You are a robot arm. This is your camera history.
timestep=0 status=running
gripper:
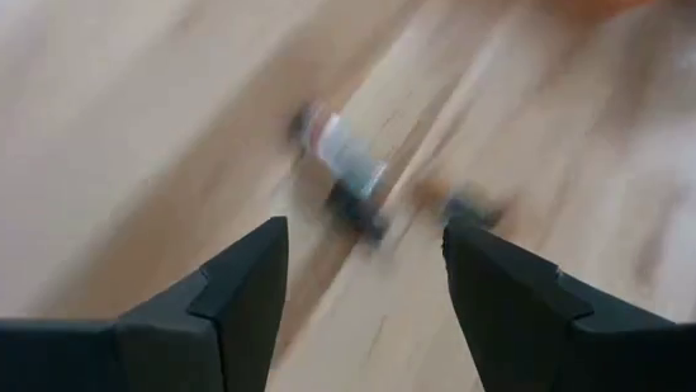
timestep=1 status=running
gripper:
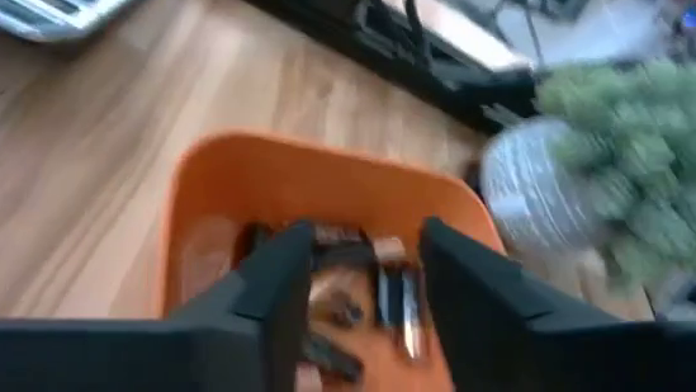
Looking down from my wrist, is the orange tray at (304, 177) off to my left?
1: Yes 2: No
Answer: 1
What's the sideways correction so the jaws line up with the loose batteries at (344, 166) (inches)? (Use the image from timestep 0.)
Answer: left: 0.2 inches
